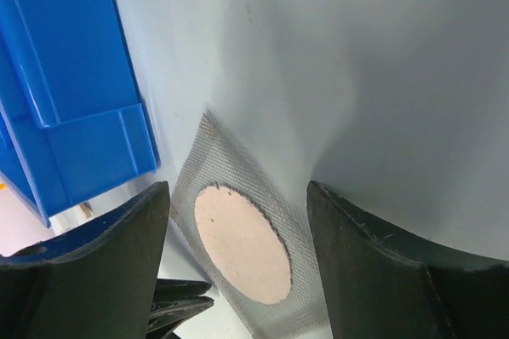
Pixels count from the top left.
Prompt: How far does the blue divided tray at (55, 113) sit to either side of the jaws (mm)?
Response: left 106 millimeters

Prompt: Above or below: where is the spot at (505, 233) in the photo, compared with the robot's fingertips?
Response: below

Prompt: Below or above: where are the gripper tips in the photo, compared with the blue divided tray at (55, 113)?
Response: below

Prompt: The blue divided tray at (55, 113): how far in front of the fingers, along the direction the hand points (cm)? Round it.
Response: 6 centimeters

